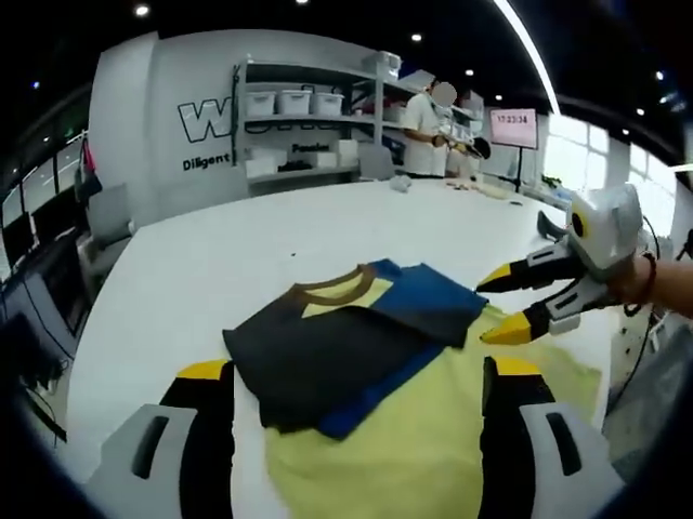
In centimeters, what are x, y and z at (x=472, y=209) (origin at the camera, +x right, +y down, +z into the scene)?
(29.4, -12.2, 49.5)

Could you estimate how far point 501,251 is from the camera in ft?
1.037

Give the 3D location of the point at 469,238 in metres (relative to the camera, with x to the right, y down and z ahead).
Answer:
(0.212, -0.038, 0.376)

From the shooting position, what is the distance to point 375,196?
2.485 ft

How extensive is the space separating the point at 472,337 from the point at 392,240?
26.3 centimetres

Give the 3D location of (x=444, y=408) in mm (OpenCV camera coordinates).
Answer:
(74, 118, 144)

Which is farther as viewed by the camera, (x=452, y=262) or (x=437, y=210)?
(x=437, y=210)

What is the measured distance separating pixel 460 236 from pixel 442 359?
0.885ft

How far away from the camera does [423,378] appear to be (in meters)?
0.175

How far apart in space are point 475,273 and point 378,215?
0.333 m

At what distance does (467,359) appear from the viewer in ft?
0.584

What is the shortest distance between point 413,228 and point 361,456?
41.7 centimetres

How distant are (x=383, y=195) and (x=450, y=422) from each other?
703mm

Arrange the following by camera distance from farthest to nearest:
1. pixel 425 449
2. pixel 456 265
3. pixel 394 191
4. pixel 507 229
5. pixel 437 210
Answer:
1. pixel 394 191
2. pixel 437 210
3. pixel 507 229
4. pixel 456 265
5. pixel 425 449

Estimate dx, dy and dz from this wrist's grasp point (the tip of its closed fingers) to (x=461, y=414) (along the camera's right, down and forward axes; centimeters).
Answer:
(8.8, 7.1, 0.9)

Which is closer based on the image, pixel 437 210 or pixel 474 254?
pixel 474 254

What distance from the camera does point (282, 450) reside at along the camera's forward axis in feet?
0.425

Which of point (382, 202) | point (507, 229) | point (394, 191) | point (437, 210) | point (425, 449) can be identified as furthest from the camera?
point (394, 191)

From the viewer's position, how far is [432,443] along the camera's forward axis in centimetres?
12.0

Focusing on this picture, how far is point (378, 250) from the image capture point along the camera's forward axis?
408 millimetres

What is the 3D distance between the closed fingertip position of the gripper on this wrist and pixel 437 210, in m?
0.489

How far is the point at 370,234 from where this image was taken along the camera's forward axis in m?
0.482

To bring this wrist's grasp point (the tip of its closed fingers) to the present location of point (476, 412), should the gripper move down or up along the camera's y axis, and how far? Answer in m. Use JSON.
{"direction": "down", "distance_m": 0.070}

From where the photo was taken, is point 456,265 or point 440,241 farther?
point 440,241

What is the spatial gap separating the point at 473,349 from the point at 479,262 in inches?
6.49

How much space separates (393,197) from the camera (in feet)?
2.297
